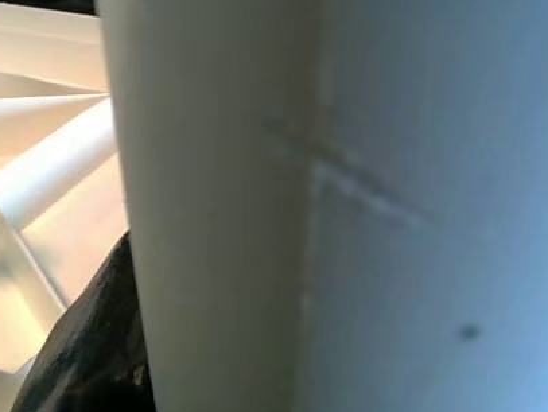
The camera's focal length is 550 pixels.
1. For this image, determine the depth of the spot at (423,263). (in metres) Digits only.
0.052
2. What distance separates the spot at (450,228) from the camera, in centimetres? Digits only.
5.0
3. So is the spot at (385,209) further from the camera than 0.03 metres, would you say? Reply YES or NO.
YES.
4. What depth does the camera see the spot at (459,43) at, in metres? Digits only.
0.043
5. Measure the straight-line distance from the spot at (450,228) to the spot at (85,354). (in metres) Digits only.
0.042
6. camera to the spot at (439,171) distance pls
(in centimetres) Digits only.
4.8
